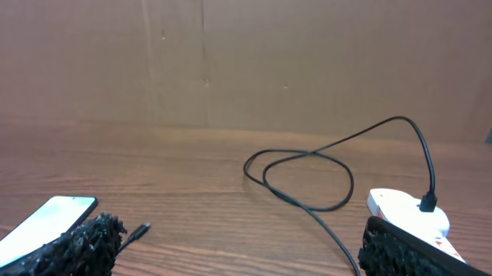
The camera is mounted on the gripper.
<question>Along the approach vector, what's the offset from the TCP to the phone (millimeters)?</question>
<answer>205mm.</answer>
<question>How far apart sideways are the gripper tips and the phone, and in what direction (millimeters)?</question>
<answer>260mm left.</answer>
